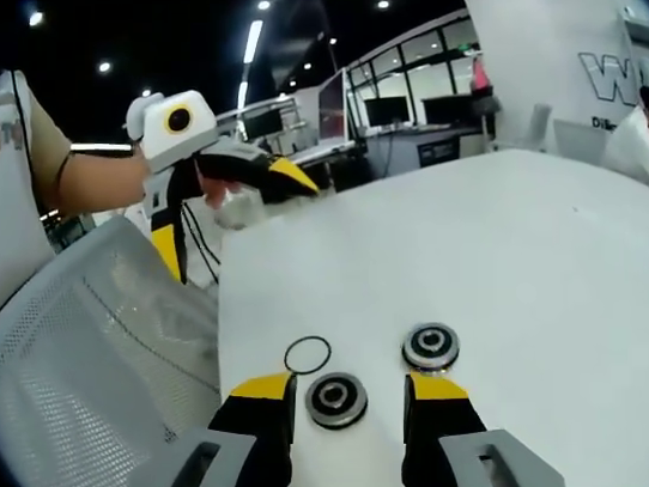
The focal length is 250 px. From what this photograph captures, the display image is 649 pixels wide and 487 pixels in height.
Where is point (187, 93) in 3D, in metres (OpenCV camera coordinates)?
(-0.129, -0.137, 0.179)

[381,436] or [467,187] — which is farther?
[467,187]

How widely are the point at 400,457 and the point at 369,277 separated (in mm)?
206

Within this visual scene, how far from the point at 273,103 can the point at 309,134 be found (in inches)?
45.89

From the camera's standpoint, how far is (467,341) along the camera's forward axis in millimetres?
173

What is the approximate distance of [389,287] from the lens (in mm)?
266

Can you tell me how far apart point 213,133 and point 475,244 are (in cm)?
33.7

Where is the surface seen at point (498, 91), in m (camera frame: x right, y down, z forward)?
(1.533, -1.410, 1.579)

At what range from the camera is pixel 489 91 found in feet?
5.339

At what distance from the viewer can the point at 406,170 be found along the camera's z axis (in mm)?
2080

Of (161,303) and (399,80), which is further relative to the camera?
(399,80)

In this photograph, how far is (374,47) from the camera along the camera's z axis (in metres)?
3.210

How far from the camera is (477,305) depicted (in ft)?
0.667

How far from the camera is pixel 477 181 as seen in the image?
51.6cm

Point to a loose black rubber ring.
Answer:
[307, 355]

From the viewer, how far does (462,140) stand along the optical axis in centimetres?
184.3

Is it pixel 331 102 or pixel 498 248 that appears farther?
pixel 331 102

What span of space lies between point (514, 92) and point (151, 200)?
2.525 metres
